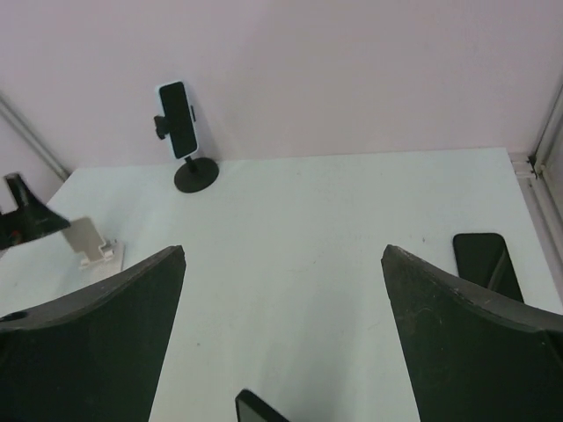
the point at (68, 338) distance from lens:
7.1 centimetres
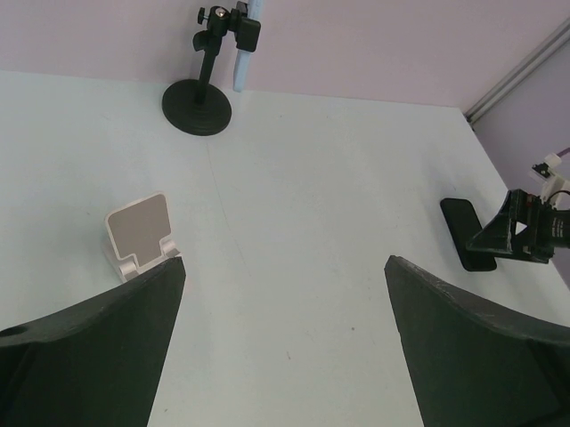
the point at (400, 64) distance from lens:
69.6 centimetres
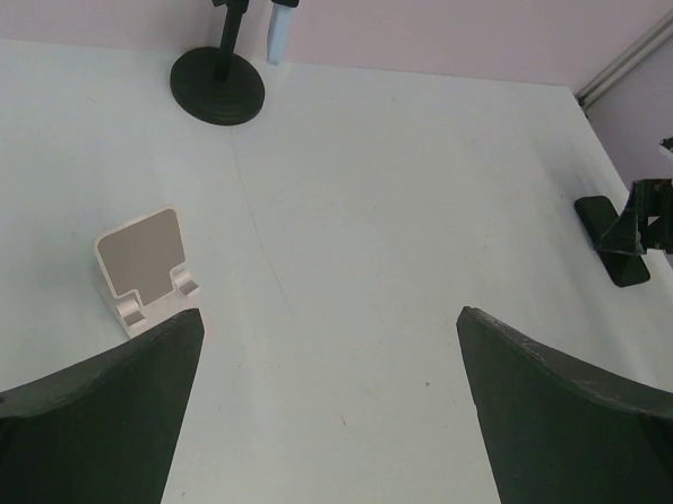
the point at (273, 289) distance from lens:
45.6 centimetres
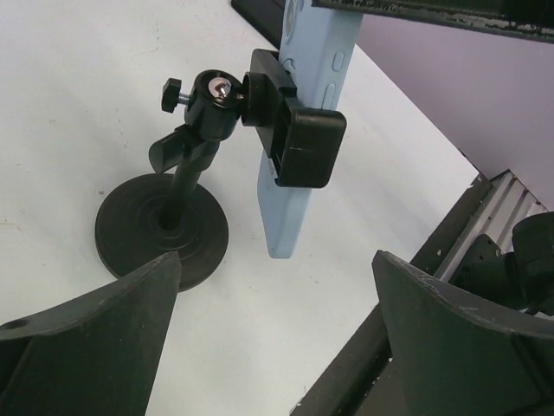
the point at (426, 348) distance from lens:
9.4 centimetres
